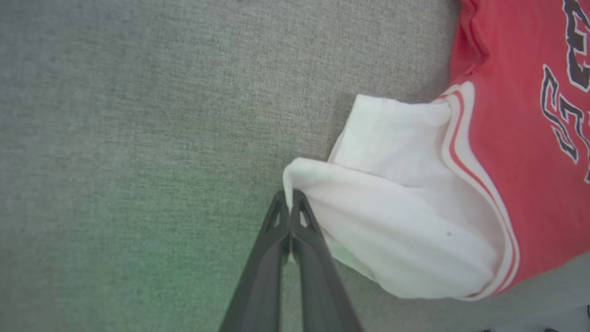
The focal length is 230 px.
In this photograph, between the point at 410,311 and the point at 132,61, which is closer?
the point at 132,61

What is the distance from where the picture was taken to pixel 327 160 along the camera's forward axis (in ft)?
0.370

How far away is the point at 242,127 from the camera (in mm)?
102

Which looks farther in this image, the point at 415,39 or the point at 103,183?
the point at 415,39

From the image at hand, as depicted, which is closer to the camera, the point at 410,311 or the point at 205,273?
the point at 205,273

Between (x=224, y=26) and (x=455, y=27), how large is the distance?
0.129 metres

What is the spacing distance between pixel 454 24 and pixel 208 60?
0.456 feet

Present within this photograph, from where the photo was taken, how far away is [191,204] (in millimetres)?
100

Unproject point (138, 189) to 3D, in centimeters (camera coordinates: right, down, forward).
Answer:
(-6.6, 1.3, 9.5)

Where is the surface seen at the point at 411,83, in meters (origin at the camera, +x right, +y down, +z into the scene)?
(0.063, -0.040, 0.121)

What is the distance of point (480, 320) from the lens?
0.577ft

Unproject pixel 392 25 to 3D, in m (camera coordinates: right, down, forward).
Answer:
(0.052, -0.071, 0.118)

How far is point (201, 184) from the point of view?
10.0 centimetres

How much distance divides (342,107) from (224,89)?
56 mm

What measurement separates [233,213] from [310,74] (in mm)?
75

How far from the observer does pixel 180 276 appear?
0.334 ft

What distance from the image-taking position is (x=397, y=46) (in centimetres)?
11.9

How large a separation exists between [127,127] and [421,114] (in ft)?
0.447

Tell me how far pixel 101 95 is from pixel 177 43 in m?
0.038

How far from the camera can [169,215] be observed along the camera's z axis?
9.8cm

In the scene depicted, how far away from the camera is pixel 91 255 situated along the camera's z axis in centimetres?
9.2
